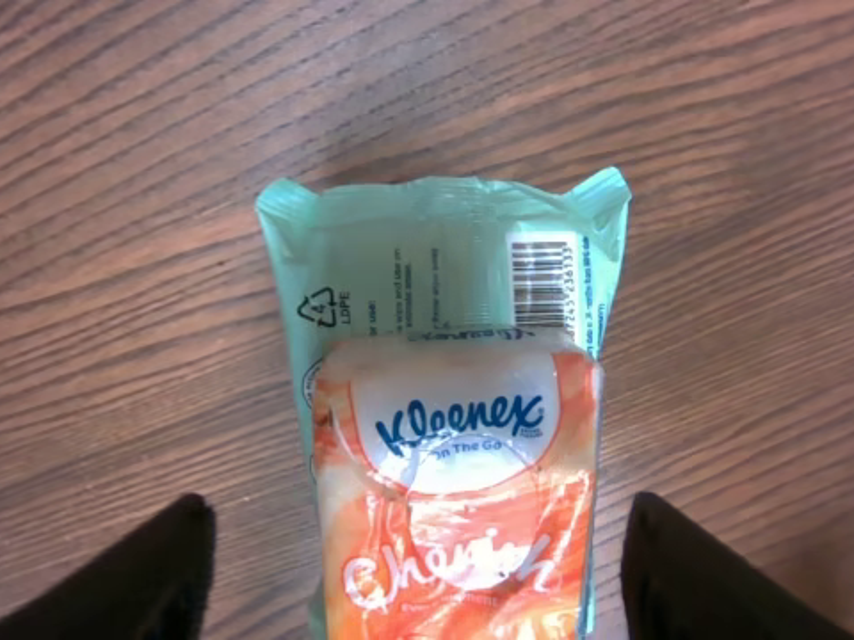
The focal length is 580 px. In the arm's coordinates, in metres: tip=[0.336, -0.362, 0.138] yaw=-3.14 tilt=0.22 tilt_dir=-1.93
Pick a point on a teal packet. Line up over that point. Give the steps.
Teal packet: at (440, 258)
Where the gripper would land: (399, 491)
Gap right in the image ≈ 0.010 m
Gap up in the image ≈ 0.039 m
Image right, in the arm's axes = (cos(yaw), sin(yaw)) = (cos(-3.14), sin(-3.14)) = (-1.000, -0.002)
Image up, in the arm's axes = (-sin(yaw), cos(yaw)) = (0.002, -1.000)
Move = gap right × image right + gap up × image up = 0.010 × (-1.000, -0.002) + 0.039 × (0.002, -1.000) = (-0.010, -0.039) m
New position = tip + move = (0.336, -0.362) + (-0.010, -0.039) = (0.326, -0.401) m
Distance to move = √((-0.010)² + (-0.039)²) = 0.040 m
Lined up already (within 0.02 m)? 0.040 ≥ 0.02, so no
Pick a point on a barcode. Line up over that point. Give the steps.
Barcode: at (543, 258)
Where the gripper would land: (399, 491)
Gap right in the image ≈ 0.032 m
Gap up in the image ≈ 0.038 m
Image right, in the arm's axes = (cos(yaw), sin(yaw)) = (cos(-3.14), sin(-3.14)) = (-1.000, -0.002)
Image up, in the arm's axes = (-sin(yaw), cos(yaw)) = (0.002, -1.000)
Move = gap right × image right + gap up × image up = 0.032 × (-1.000, -0.002) + 0.038 × (0.002, -1.000) = (-0.032, -0.038) m
New position = tip + move = (0.336, -0.362) + (-0.032, -0.038) = (0.304, -0.400) m
Distance to move = √((-0.032)² + (-0.038)²) = 0.050 m
Lined up already (within 0.02 m)? 0.050 ≥ 0.02, so no
